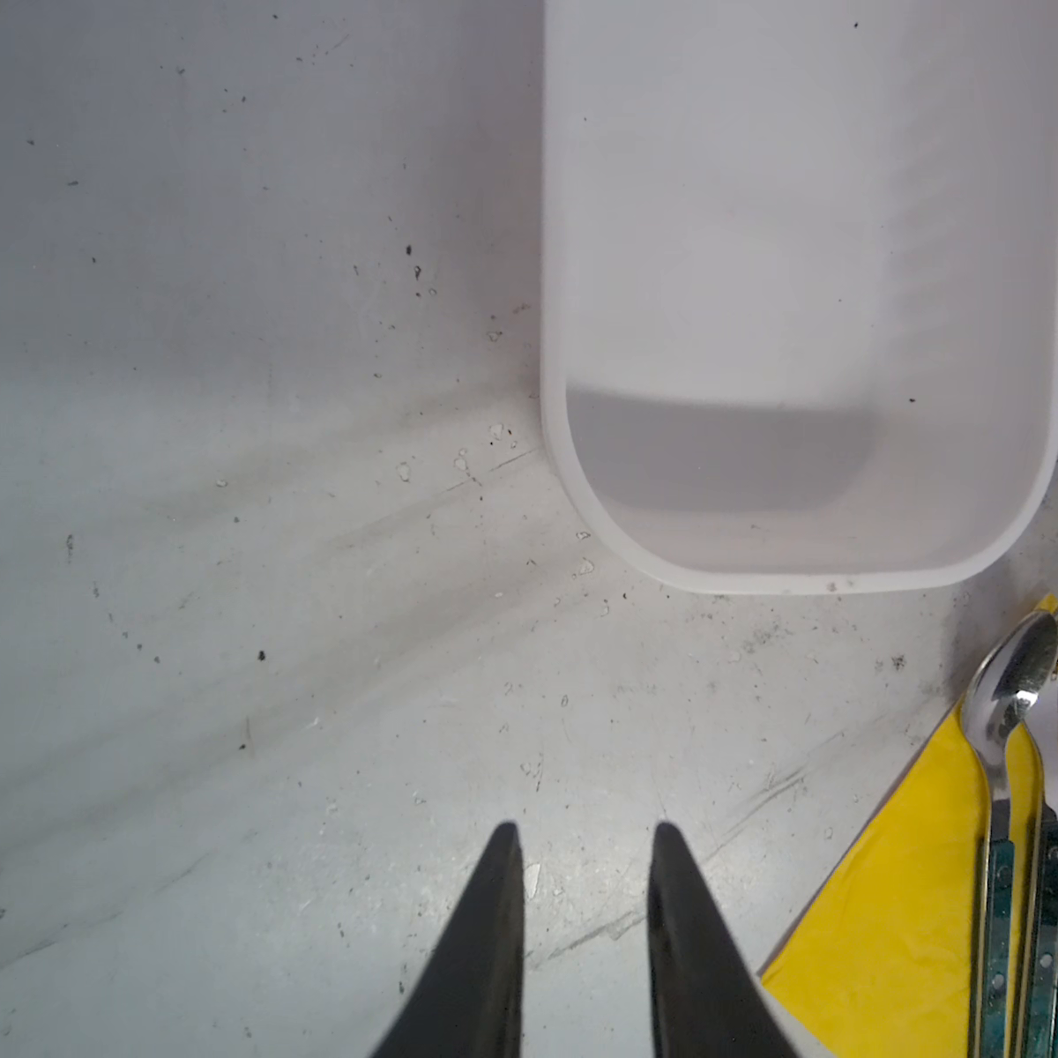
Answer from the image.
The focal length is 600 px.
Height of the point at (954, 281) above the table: 34 mm
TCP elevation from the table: 119 mm
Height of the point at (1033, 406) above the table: 62 mm
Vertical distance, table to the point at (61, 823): 0 mm
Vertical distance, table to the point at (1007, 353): 54 mm
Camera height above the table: 208 mm
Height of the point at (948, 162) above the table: 31 mm
